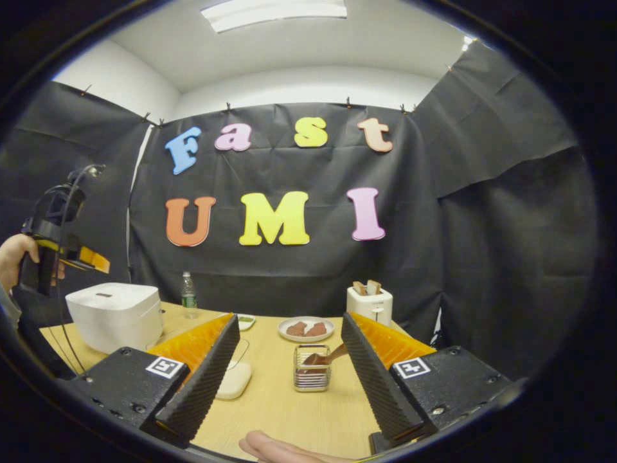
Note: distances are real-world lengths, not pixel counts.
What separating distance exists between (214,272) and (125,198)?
32.87 inches

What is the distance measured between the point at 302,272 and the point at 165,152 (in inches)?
50.56

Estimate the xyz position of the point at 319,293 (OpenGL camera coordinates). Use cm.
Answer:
(5.9, -34.0, -96.0)

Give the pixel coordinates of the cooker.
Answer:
(116,315)

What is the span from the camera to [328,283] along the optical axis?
38.03 inches

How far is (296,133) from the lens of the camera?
1.130 meters

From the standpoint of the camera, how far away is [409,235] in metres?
0.985

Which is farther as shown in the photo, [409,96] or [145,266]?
[409,96]

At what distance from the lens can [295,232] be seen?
1028mm

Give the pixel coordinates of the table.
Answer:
[286,405]

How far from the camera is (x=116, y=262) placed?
0.783 metres

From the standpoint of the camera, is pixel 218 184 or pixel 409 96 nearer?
pixel 218 184

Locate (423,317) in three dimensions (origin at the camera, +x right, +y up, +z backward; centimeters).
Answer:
(63.3, -51.4, -90.0)

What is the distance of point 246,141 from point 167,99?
6.068ft

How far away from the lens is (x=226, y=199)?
3.454 ft

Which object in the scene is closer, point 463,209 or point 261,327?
point 261,327

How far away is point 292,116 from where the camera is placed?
45.32 inches

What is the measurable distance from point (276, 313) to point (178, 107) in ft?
9.077

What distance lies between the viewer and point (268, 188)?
42.20 inches
